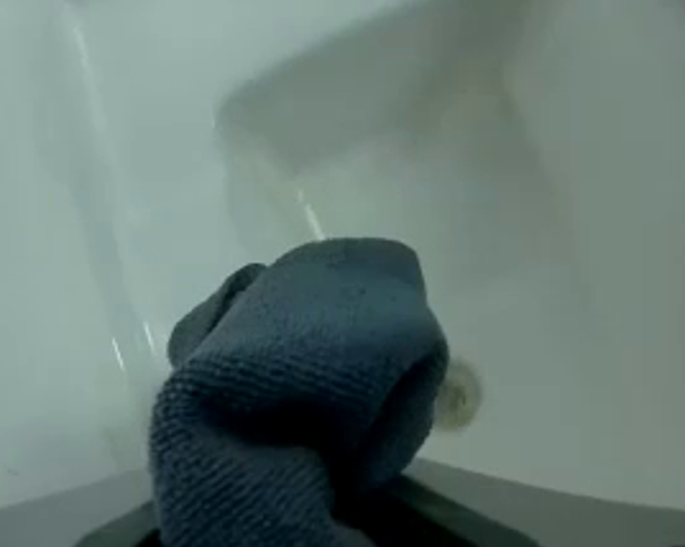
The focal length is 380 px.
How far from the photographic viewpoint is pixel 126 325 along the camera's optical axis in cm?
24.6

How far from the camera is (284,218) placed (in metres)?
0.347

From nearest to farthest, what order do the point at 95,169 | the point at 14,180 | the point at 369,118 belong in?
the point at 14,180
the point at 95,169
the point at 369,118

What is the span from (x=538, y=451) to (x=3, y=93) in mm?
581

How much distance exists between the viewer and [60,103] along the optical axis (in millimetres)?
250

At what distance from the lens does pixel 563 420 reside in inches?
14.93

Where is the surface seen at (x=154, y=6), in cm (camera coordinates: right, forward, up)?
(-16.4, 27.7, 24.2)

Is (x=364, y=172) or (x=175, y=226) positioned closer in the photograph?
(x=175, y=226)

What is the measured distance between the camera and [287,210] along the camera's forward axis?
0.357m

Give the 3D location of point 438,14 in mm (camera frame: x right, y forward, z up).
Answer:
(83, 278, 211)

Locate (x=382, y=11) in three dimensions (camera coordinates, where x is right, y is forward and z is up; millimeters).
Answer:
(35, 264, 202)

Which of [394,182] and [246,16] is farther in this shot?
[394,182]

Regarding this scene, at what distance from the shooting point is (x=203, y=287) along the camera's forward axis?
0.262m

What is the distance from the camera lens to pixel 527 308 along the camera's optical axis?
388mm

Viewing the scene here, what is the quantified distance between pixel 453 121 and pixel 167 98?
0.269 metres

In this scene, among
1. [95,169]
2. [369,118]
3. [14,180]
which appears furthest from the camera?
[369,118]

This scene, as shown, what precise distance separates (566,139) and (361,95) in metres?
0.212

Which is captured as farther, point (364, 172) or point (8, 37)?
point (364, 172)

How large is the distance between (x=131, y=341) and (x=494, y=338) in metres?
0.337

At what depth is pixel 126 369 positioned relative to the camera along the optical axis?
9.31 inches

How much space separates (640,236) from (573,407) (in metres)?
0.191

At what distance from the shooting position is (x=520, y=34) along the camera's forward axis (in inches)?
12.36

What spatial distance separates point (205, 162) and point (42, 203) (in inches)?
4.86
